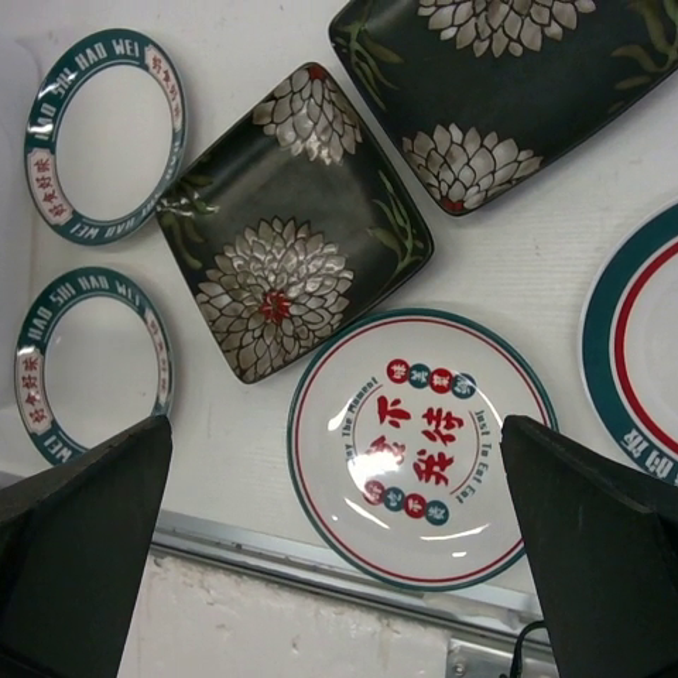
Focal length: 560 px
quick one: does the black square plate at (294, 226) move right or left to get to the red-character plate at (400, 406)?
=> right
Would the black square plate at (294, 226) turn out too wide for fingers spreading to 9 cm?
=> yes
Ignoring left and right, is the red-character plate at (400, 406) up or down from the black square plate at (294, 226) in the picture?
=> down
